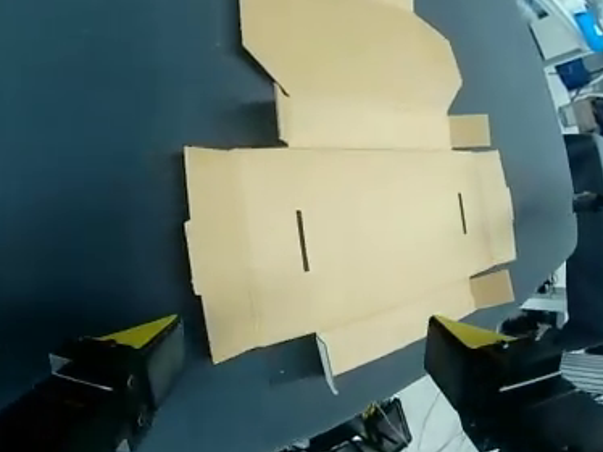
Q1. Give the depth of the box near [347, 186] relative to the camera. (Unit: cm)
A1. 26.9 centimetres

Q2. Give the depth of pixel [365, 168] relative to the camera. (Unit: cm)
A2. 27.9 centimetres

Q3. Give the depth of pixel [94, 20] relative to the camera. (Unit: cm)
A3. 18.0 centimetres

